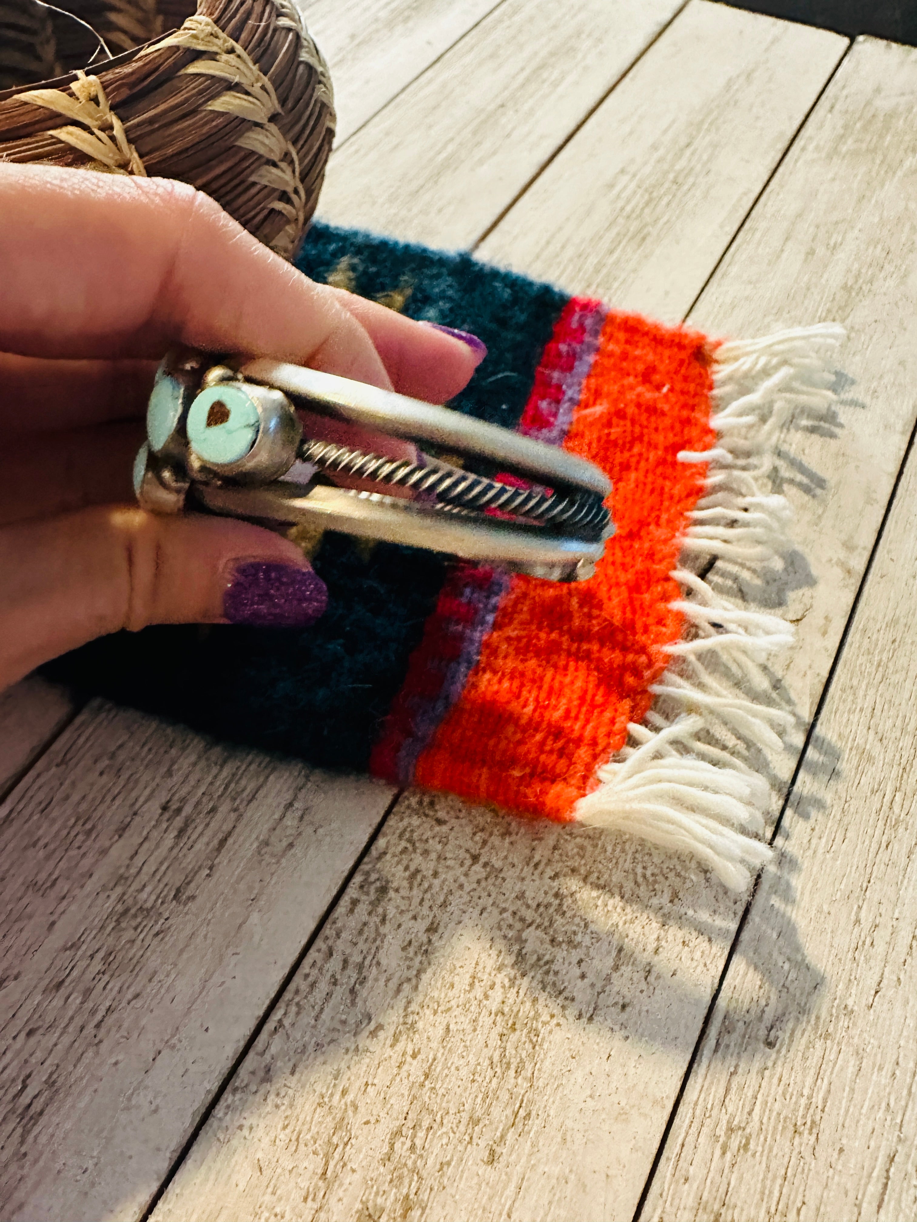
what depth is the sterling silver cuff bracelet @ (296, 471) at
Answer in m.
0.173
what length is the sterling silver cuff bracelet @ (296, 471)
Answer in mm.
60
